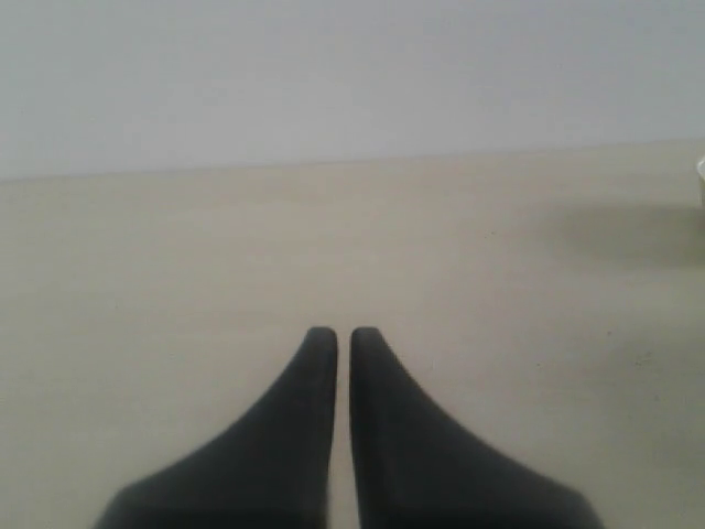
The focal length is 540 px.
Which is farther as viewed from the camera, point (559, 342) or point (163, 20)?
point (163, 20)

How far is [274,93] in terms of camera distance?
62.7cm

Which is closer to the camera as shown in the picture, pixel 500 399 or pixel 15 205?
pixel 500 399

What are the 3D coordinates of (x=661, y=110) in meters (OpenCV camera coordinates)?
(0.376, -0.156, 0.662)

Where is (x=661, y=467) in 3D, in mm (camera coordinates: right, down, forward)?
(173, 127, 305)

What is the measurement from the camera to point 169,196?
2.042 ft

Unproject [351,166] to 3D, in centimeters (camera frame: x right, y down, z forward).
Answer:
(0.2, -9.0, 66.9)

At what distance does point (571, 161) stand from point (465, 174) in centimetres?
13.1

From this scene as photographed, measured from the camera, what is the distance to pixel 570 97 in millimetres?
648

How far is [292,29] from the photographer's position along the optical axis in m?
0.589

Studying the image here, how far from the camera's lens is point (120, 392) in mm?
373

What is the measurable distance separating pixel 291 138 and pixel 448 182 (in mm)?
197

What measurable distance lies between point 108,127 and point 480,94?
0.439m

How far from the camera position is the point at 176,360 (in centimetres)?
39.6

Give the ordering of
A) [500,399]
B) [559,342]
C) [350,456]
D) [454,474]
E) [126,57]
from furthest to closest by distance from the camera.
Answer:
[126,57] → [559,342] → [500,399] → [350,456] → [454,474]

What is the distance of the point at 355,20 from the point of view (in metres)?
0.588

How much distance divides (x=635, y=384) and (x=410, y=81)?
15.93 inches

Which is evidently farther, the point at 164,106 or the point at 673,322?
the point at 164,106

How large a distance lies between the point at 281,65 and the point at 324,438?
1.926 ft

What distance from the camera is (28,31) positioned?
1.896ft

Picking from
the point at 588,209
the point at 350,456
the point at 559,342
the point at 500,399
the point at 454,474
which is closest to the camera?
the point at 454,474

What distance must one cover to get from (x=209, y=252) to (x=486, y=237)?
26.4 cm

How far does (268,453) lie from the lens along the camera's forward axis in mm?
67
